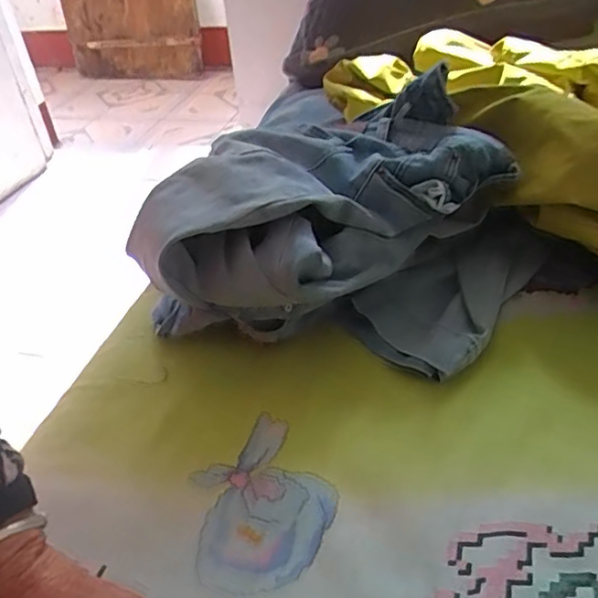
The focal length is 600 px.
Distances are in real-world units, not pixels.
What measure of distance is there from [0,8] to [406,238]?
2027 mm

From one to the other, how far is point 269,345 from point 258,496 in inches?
6.67

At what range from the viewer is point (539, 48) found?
2.431ft

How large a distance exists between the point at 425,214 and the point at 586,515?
29.0cm

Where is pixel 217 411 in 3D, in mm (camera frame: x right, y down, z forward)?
(-73, 100, 537)

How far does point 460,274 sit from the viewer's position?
0.654 metres

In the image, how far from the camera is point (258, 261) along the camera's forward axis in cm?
53.2

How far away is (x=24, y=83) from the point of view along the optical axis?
2.181m

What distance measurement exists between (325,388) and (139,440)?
0.168m

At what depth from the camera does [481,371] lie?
0.546 meters

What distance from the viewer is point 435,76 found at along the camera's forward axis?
610mm

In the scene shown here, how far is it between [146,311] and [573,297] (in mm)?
436

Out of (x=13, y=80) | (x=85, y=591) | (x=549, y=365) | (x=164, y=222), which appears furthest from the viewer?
(x=13, y=80)

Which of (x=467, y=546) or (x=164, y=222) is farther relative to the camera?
(x=164, y=222)

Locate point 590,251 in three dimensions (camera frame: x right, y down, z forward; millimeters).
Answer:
(278, -45, 577)

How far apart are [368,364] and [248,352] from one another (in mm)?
119

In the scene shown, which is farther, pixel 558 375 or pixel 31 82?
pixel 31 82

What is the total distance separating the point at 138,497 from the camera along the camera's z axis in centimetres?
46.3

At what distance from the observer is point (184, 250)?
1.789 ft

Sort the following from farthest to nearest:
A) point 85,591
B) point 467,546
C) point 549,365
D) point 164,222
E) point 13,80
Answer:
point 13,80 > point 549,365 > point 164,222 > point 467,546 > point 85,591

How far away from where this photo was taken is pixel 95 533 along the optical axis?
43.9 cm

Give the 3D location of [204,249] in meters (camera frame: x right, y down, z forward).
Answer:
(-0.085, -0.045, 0.540)

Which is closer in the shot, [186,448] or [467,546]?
[467,546]
